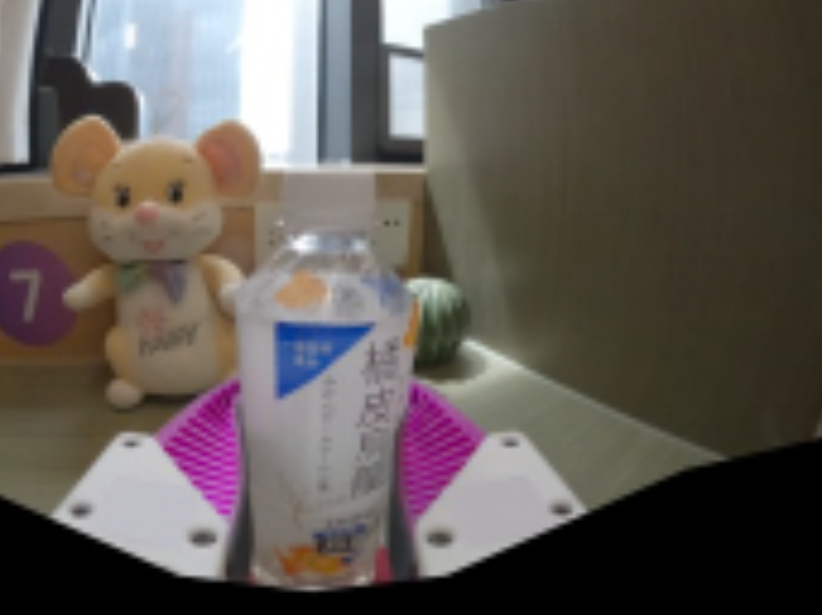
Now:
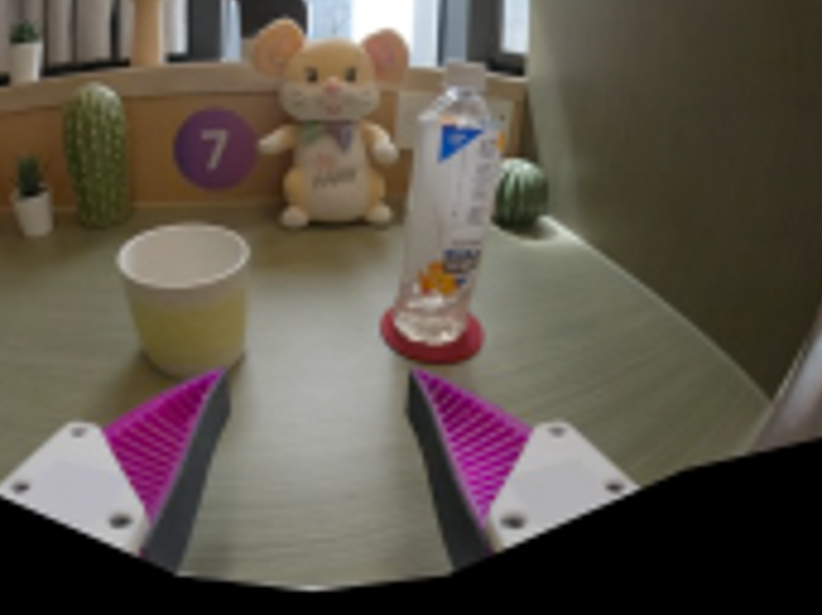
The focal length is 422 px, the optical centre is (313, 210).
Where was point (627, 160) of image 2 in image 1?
[578, 260]
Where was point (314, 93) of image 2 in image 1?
[124, 224]
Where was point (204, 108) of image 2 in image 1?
[9, 240]
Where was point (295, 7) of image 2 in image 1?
[124, 100]
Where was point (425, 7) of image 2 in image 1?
[302, 96]
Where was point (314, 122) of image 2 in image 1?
[133, 263]
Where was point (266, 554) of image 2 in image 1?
out of view
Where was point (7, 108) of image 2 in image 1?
out of view
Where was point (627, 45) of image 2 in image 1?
[568, 105]
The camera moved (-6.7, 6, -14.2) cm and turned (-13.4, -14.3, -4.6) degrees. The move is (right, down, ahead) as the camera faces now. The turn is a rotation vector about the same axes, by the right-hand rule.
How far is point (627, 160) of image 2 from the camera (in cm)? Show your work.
In image 1: (578, 260)
Lens distortion: too large to triangulate
Estimated depth ≈ 41.0 cm
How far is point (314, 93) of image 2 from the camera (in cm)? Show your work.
In image 1: (124, 224)
Lens distortion: too large to triangulate
Estimated depth ≈ 47.4 cm
